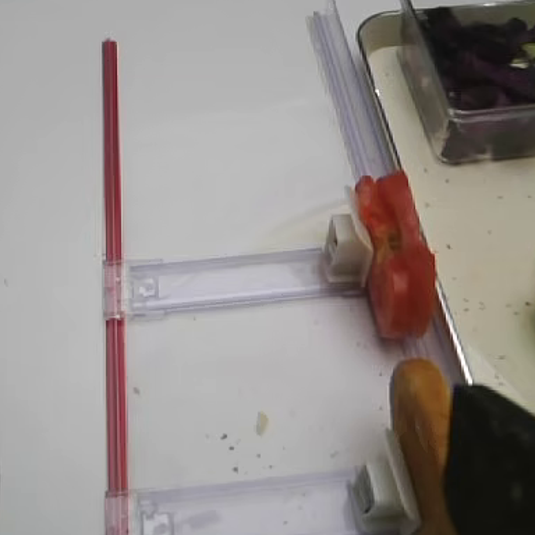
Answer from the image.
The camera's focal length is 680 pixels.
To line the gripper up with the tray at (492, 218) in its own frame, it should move 17 centimeters to the right and 5 centimeters down.
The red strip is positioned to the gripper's left.
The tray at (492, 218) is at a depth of 43 centimeters.
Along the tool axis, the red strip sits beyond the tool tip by 26 centimeters.
